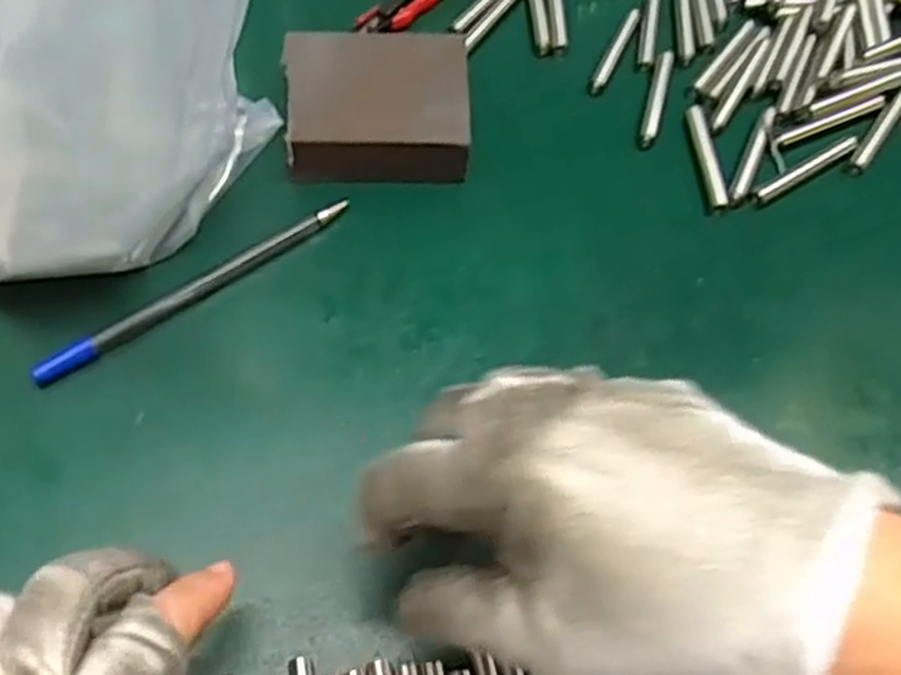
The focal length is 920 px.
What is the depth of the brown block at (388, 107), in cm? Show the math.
Endpoints: (286, 106), (470, 106)
Actual size: about 8.0 cm
Apparent size = 470 - 286 = 184 px
Depth = focal length * actual size / apparent size = 920 * 8.0 / 184 = 40.0 cm
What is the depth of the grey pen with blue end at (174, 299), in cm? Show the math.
Endpoints: (33, 379), (347, 208)
Actual size: about 14.2 cm
Apparent size = sqrt((347 - 33)^2 + (379 - 208)^2) = 358 px
Depth = focal length * actual size / apparent size = 920 * 14.2 / 358 = 36.5 cm
